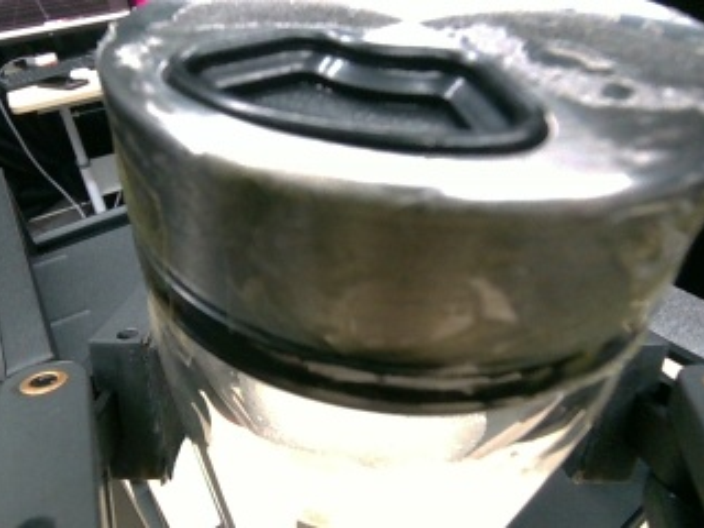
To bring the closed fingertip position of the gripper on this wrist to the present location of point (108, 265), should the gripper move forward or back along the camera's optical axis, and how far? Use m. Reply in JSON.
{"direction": "forward", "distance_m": 0.066}

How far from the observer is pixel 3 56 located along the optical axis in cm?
150.7

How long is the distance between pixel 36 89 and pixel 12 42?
0.28 metres

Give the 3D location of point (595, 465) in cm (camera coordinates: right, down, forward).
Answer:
(4.0, 3.4, 8.3)

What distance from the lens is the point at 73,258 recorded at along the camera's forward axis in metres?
0.18

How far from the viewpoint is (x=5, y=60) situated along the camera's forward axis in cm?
151.5

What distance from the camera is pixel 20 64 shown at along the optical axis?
4.986 feet

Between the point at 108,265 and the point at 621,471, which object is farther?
the point at 108,265

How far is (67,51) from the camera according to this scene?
1559 mm

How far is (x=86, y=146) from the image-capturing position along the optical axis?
70.67 inches

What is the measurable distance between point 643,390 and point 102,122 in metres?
2.10

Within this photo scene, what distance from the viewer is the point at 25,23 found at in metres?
1.40

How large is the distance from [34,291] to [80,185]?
82.84 inches

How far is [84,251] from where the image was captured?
7.34 inches

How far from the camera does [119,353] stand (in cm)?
7.0

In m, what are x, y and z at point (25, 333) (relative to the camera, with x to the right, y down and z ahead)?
(-0.071, 0.015, 0.098)

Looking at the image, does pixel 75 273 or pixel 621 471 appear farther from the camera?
pixel 75 273

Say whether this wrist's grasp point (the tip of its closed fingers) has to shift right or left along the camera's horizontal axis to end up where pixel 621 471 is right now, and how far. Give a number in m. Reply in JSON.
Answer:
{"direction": "right", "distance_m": 0.045}

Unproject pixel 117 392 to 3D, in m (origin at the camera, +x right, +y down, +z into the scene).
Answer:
(-0.037, 0.020, 0.072)

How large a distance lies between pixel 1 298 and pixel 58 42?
6.085 feet

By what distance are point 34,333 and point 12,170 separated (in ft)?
6.90

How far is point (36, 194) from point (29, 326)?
2.14 m

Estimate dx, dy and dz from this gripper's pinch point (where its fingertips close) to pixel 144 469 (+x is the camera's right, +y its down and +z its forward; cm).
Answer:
(-3.5, 2.7, -3.8)

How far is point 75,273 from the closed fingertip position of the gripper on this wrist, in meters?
0.12
